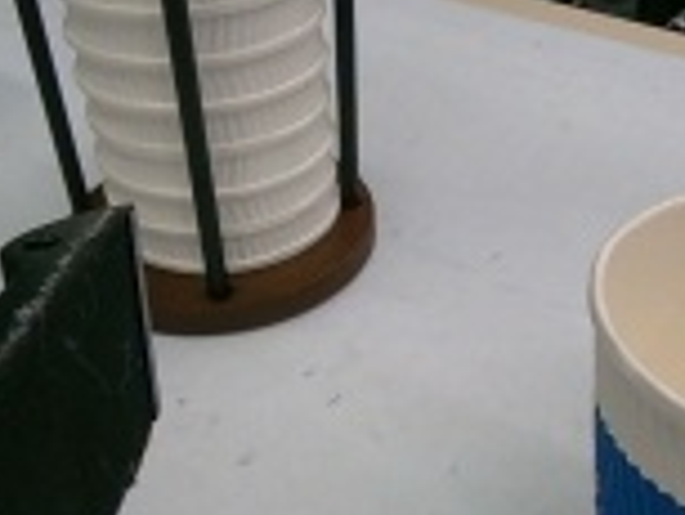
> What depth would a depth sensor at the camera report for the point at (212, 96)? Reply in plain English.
From the viewpoint of this photo, the point at (212, 96) is 281 millimeters away.
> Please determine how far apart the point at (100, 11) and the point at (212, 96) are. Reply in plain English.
Between the point at (100, 11) and the point at (212, 96), the distance is 37 millimeters.
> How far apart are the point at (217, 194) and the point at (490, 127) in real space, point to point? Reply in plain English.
Measured in 3D, the distance from the point at (217, 194) to the point at (490, 127) is 156 millimeters.
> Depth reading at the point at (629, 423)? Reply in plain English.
The estimated depth of the point at (629, 423) from the camera is 161 millimeters.
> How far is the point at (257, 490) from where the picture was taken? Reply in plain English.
The distance between the camera and the point at (257, 490) comes out to 255 millimeters.
